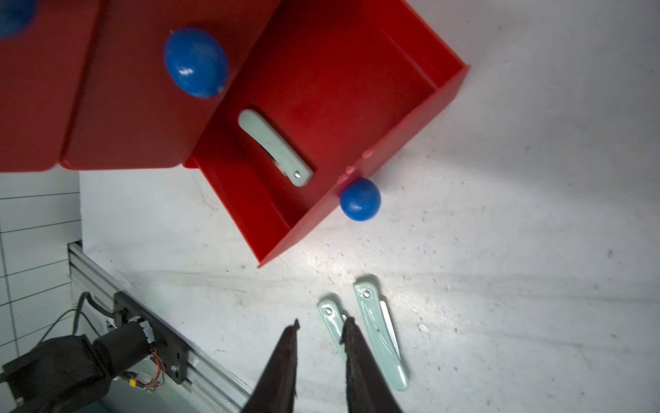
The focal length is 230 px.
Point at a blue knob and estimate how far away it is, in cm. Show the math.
Location: (196, 57)
Edges: (170, 75), (223, 49)
Apparent span = √((223 − 170)² + (75 − 49)²) = 59 px
Real span ≈ 2.9 cm
Distance from the camera = focal length × real span / apparent span = 230 × 2.9 / 59 = 11.3 cm
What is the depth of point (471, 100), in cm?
16.7
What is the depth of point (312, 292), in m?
0.247
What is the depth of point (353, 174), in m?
0.149
